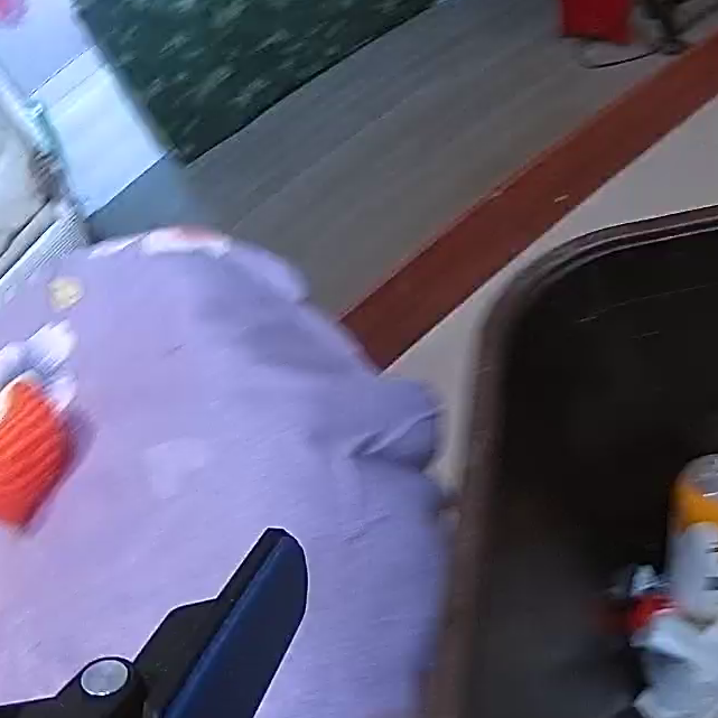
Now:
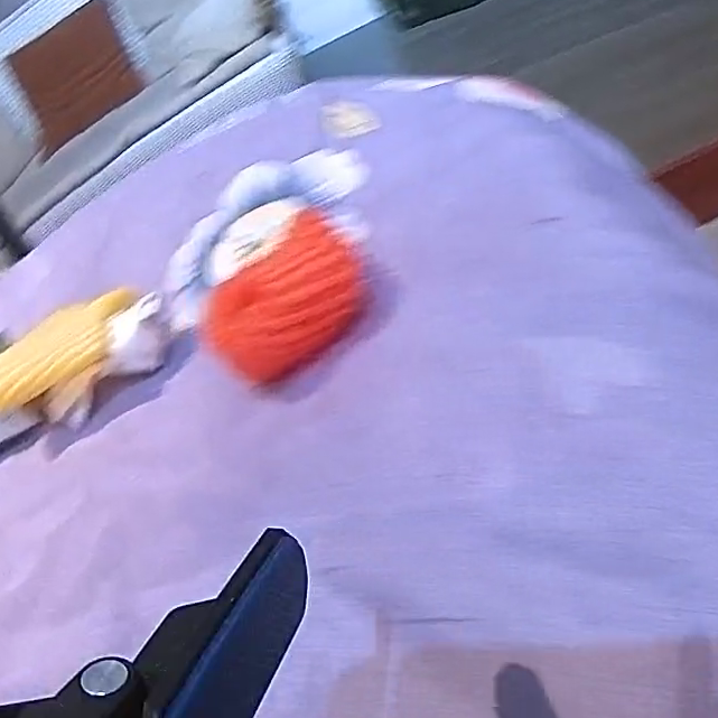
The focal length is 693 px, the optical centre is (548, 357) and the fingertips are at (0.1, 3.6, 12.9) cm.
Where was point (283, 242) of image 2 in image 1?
[6, 411]
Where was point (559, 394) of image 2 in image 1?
[157, 487]
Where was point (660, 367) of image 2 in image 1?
[218, 450]
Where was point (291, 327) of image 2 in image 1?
[14, 477]
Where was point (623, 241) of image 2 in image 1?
[216, 355]
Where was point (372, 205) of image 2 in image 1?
[79, 364]
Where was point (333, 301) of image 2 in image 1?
[40, 450]
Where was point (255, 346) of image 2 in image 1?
out of view
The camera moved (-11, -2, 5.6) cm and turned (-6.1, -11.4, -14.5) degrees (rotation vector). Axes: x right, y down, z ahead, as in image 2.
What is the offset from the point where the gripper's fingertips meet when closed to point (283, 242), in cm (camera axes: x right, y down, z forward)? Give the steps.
Same point in image 1: (6, 411)
Lens distortion: too large to triangulate
Depth ≈ 27.5 cm
Right of the camera ≈ -11.2 cm
Down from the camera ≈ -4.8 cm
Offset = (right, down, depth) - fingertips = (-11.2, -4.8, 27.5) - (0.1, 3.6, 12.9) = (-11.3, -8.4, 14.6) cm
Between the fingers? no
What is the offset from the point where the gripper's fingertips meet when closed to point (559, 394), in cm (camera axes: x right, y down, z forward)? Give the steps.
Same point in image 1: (157, 487)
Lens distortion: too large to triangulate
Depth ≈ 21.0 cm
Right of the camera = (x - centre x) × depth / focal length = (559 - 548) × 21.0 / 693 = 0.3 cm
Down from the camera = (y - centre y) × depth / focal length = (394 - 357) × 21.0 / 693 = 1.1 cm
Offset = (right, down, depth) - fingertips = (0.3, 1.1, 21.0) - (0.1, 3.6, 12.9) = (0.2, -2.5, 8.1) cm
Between the fingers? no
